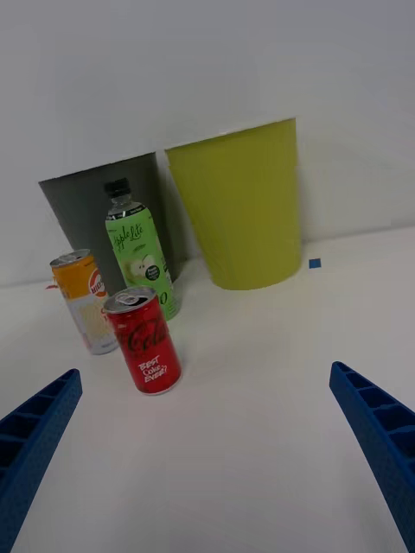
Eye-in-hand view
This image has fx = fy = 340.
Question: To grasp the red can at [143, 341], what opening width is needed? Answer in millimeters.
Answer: 50 millimeters.

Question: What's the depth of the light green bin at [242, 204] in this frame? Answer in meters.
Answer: 0.464 meters.

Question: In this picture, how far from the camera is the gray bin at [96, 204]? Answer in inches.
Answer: 19.5 inches.

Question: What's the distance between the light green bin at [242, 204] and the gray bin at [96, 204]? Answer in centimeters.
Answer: 21.3 centimeters.

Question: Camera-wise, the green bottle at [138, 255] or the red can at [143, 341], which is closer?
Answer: The red can.

